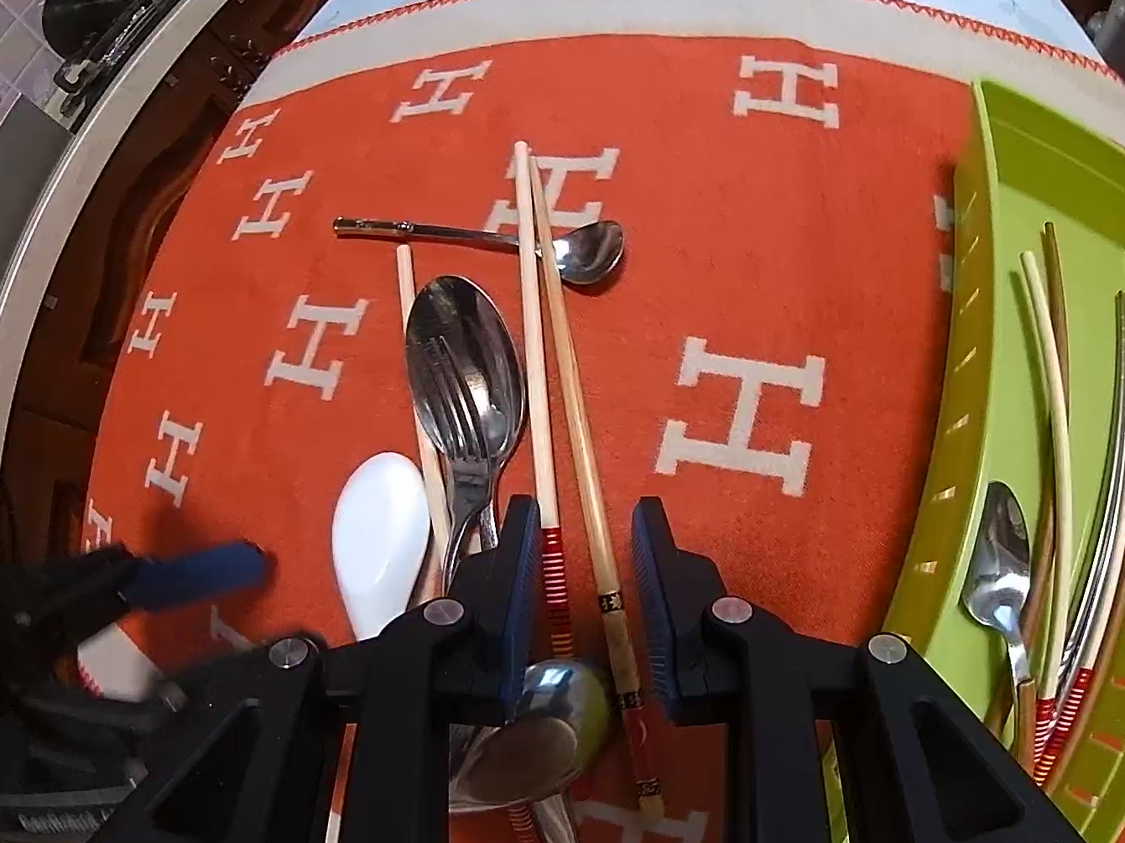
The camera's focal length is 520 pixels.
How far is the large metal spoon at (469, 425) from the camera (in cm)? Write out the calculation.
Actual span ~ 3.3 cm
Endpoints: (425, 433), (524, 417)
Span in pixels = sqrt((524 - 425)**2 + (433 - 417)**2) = 100 px
Distance = focal length * actual span / span in pixels = 520 * 3.3 / 100 = 17.2 cm
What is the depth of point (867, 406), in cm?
14.4
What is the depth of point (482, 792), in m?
0.100
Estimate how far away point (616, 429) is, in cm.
16.1
